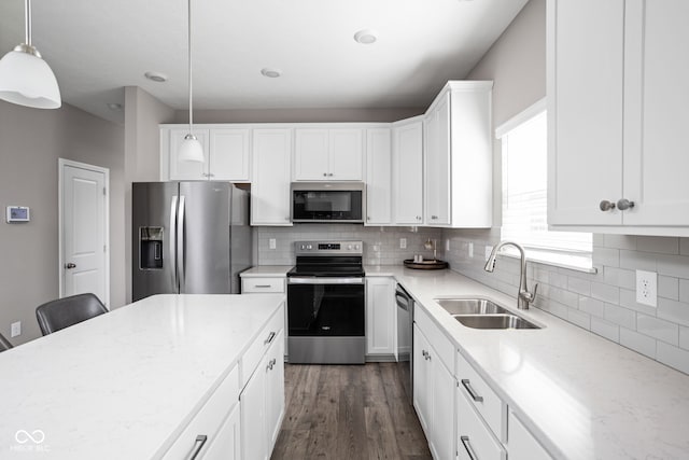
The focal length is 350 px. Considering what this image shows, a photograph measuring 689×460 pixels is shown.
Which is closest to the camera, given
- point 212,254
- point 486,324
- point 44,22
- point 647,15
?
point 647,15

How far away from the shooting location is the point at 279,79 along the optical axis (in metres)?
3.09

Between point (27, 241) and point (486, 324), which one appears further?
point (27, 241)

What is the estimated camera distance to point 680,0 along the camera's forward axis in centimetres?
74

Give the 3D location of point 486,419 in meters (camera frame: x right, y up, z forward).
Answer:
(0.46, -0.62, 1.14)

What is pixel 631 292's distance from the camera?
1.27m

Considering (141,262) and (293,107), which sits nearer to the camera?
(141,262)

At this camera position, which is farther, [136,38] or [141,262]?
[141,262]

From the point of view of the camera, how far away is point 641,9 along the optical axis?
2.73 feet

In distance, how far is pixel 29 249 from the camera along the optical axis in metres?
3.36

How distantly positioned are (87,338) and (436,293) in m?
1.85

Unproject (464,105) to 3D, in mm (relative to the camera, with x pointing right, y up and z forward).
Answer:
(860, 895, 2490)

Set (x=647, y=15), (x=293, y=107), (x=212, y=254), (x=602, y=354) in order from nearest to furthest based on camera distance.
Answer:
(x=647, y=15) < (x=602, y=354) < (x=212, y=254) < (x=293, y=107)

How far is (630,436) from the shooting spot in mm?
754

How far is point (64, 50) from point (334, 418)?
3339 mm

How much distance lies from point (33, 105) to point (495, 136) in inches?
97.6

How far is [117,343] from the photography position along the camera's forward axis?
127cm

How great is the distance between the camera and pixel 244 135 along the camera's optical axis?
3602 millimetres

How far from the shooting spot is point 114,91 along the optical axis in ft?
11.2

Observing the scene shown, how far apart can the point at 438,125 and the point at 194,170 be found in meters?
2.45

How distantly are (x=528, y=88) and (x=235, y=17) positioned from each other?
1.83 metres

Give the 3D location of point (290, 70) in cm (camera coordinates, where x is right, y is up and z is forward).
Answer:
(-46, 134, 293)

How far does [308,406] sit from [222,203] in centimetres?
181
